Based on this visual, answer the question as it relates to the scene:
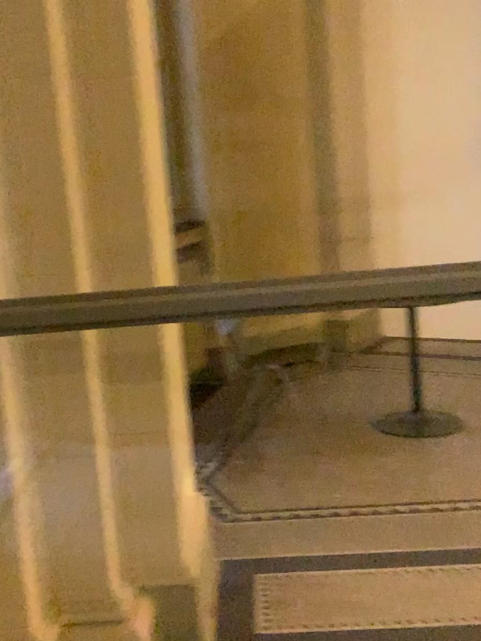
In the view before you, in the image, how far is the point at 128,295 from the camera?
1.83 metres

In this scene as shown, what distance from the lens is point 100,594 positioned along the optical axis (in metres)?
2.47

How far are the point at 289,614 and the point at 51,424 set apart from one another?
102cm

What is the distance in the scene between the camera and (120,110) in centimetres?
231

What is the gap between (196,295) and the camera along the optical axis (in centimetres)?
184

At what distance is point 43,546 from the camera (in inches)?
91.5

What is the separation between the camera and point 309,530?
130 inches

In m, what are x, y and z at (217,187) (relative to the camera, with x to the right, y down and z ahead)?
(-0.05, -0.28, 1.81)

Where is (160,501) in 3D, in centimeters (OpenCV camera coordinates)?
(-25, 56, 264)

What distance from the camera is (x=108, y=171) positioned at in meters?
2.36

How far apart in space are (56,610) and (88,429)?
50 centimetres

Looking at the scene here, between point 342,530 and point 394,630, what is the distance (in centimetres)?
69

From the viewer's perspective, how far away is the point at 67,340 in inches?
89.9

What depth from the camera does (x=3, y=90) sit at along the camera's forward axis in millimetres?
2143

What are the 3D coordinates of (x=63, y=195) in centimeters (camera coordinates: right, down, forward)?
(-46, -33, 222)
